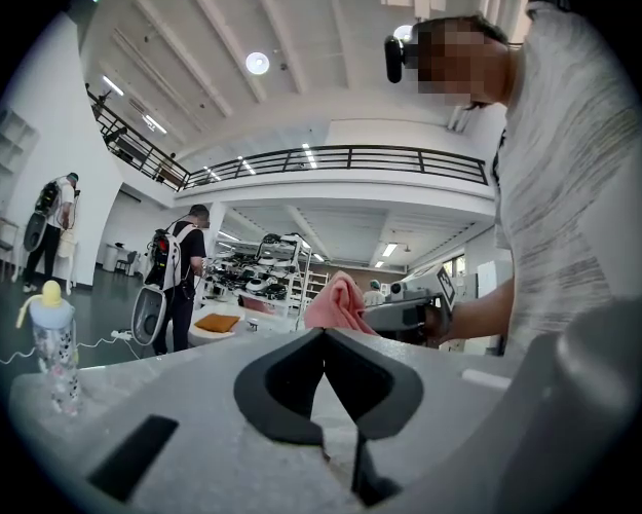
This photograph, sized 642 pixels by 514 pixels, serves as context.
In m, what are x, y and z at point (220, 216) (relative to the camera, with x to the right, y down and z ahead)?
(-2.135, -0.846, 2.885)

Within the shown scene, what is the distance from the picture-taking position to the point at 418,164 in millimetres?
2230

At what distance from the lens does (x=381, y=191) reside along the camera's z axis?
210.1cm

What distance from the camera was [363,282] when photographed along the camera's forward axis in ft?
22.186

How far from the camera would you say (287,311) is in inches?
85.85

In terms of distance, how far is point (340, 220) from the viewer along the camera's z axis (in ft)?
11.799

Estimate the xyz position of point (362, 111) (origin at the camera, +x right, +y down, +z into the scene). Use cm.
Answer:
(103.7, -368.2, 293.6)

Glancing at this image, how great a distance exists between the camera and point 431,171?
2169 millimetres

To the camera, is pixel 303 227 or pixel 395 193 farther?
pixel 303 227

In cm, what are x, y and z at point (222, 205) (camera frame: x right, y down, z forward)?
(-211.1, -109.4, 288.4)

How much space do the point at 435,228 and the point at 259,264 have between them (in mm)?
3752

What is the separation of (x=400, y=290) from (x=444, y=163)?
11.095ft

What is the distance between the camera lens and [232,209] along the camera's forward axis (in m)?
3.762

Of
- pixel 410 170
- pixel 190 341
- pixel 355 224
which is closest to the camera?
pixel 190 341

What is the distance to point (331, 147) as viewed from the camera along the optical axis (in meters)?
2.665

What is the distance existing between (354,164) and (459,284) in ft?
9.828

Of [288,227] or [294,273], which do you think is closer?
[294,273]

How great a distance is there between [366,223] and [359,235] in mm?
768

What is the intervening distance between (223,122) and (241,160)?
323.5 cm

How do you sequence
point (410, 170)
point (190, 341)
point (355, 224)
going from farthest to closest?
1. point (355, 224)
2. point (410, 170)
3. point (190, 341)

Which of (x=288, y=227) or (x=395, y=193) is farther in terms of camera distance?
(x=288, y=227)

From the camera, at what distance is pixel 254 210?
3.835 meters

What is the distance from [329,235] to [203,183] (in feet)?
13.439
